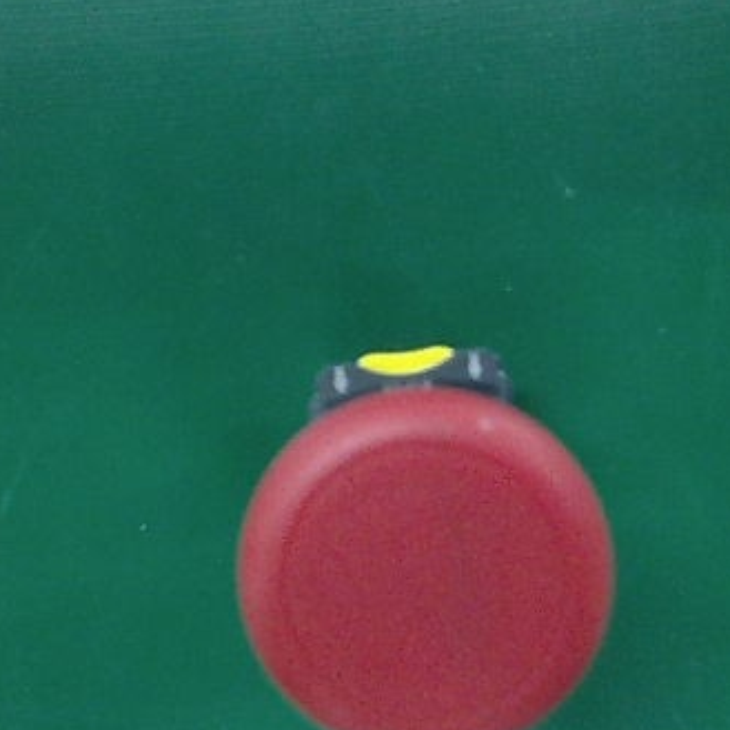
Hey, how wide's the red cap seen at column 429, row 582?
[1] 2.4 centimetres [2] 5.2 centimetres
2
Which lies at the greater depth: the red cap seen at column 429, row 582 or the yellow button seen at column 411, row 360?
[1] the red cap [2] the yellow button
2
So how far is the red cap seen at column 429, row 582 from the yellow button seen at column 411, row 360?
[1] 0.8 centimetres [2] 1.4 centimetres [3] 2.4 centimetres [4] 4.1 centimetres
4
